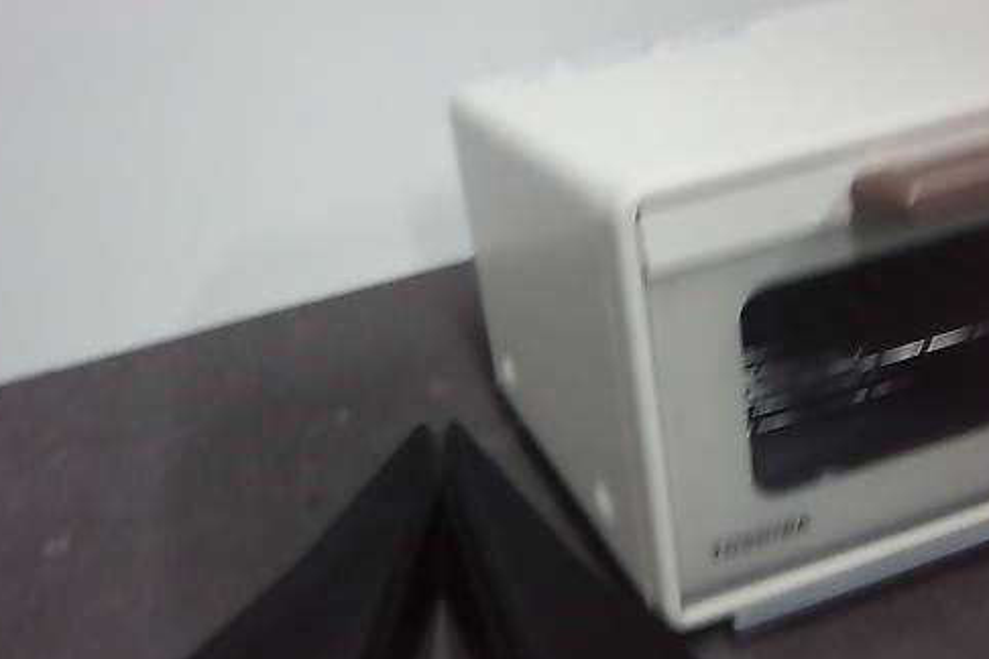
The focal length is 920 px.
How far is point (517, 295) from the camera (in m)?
0.432
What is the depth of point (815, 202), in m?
0.301
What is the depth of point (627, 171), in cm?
29.9
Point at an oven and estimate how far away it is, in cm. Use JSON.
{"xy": [589, 289], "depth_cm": 32.7}
